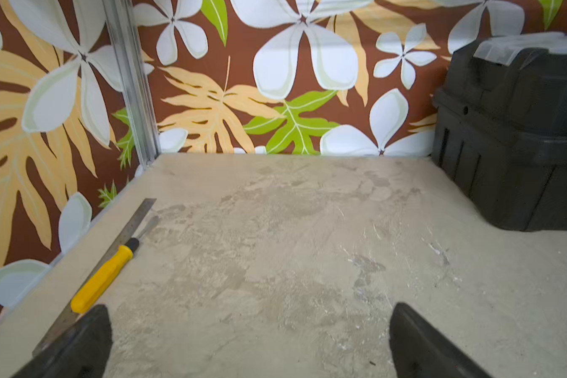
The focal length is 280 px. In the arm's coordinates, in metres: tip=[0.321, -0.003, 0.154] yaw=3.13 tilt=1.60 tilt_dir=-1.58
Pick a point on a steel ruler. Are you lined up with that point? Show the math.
Steel ruler: at (136, 220)
Where the gripper would land if lowered vertically: below the picture
Offset right in the picture ≈ -0.168 m
Offset up in the picture ≈ 0.256 m
Picture right, in the arm's axes = (cos(yaw), sin(yaw)) = (cos(3.13), sin(3.13)) = (-1.000, 0.012)
Picture up, in the arm's axes = (-sin(yaw), cos(yaw)) = (-0.012, -1.000)
Move = offset right × picture right + offset up × picture up = -0.168 × (-1.000, 0.012) + 0.256 × (-0.012, -1.000) = (0.165, -0.258) m
New position = tip + move = (0.321, -0.003) + (0.165, -0.258) = (0.486, -0.261) m
Distance to move = √(0.165² + (-0.258)²) = 0.306 m
Lined up (within 0.02 m)? 0.306 ≥ 0.02, so no
